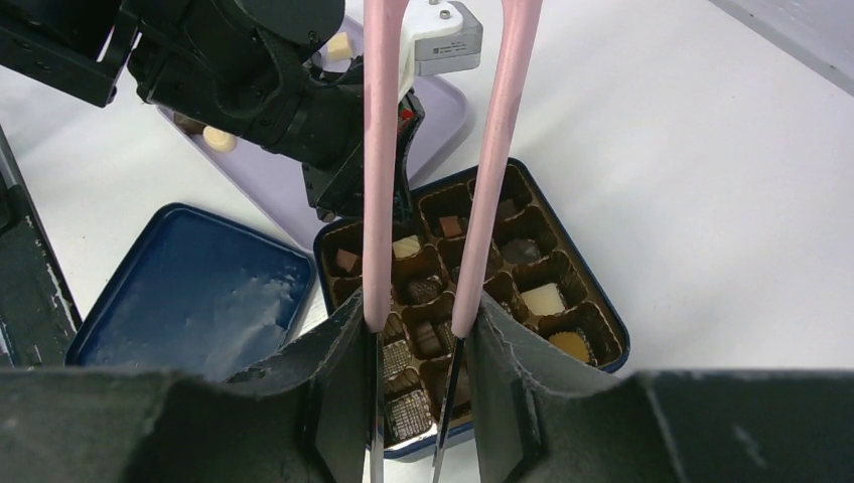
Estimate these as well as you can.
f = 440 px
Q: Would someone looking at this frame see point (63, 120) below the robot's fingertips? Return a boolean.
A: False.
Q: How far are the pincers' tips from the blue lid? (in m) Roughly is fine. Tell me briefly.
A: The blue lid sits 0.33 m from the gripper's fingertips.
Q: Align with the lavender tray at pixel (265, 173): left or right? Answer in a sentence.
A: In this image, the lavender tray sits on the gripper's left.
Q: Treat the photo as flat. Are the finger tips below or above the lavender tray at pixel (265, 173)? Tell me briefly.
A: In the photo, the finger tips are below the lavender tray at pixel (265, 173).
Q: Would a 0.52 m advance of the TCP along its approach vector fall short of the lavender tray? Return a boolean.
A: false
